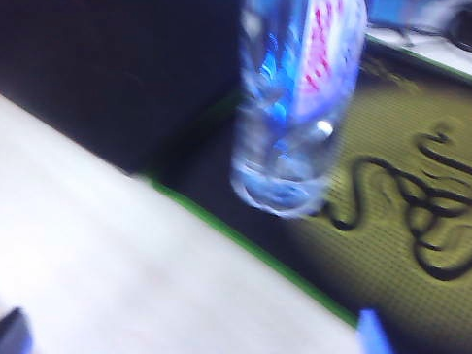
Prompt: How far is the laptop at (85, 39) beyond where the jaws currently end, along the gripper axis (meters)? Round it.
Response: 0.29 meters

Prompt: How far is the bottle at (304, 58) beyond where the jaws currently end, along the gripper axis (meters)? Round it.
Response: 0.12 meters

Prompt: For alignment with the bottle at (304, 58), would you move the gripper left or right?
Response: Right

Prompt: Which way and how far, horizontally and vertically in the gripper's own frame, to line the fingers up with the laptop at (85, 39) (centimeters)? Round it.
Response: Left: 12 centimeters / down: 4 centimeters

